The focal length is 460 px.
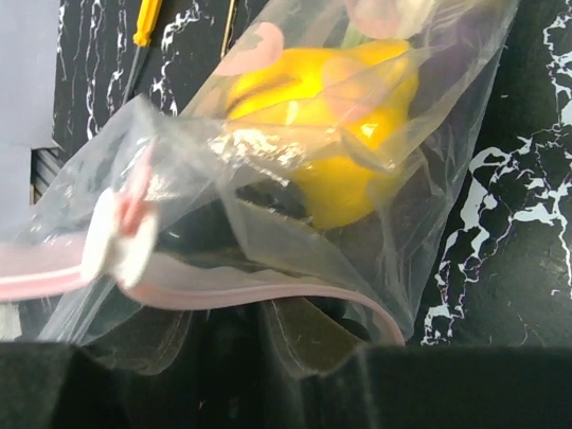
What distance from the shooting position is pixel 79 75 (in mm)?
569

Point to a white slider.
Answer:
[118,237]

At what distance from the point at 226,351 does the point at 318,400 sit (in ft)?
0.200

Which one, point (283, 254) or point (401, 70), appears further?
point (401, 70)

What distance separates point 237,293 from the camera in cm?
10.1

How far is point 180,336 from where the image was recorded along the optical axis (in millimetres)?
81

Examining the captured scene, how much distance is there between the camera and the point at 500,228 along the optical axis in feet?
0.911

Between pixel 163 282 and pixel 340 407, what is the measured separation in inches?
2.50

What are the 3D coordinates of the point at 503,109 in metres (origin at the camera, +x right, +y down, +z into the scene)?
(0.119, -0.058, 0.266)

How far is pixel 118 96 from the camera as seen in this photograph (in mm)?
516

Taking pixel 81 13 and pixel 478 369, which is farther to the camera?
pixel 81 13

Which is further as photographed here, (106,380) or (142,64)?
(142,64)

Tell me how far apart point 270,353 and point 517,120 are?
0.787ft

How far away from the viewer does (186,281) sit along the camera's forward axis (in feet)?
0.323

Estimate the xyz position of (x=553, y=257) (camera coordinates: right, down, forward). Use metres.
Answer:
(0.143, 0.023, 0.263)

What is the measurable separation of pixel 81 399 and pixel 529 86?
0.279 meters

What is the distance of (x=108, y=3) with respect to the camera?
1.639 ft

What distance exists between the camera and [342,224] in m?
0.145
